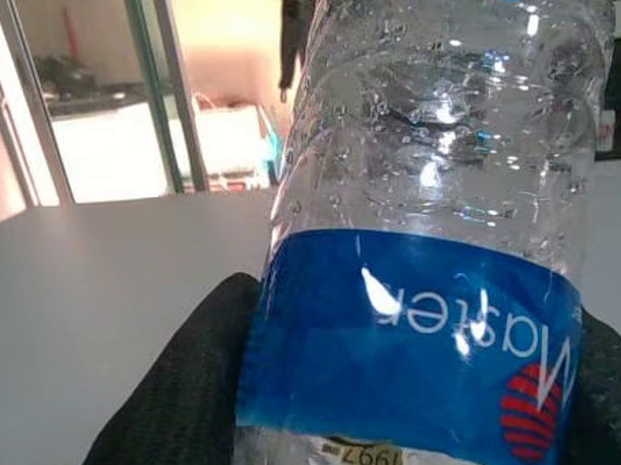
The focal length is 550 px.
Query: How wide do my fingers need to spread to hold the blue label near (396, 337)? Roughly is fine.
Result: 25 mm
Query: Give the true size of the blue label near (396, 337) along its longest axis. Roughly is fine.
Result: 43 mm
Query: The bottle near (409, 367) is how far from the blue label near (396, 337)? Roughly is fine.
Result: 4 mm
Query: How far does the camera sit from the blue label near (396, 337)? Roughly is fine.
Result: 65 mm
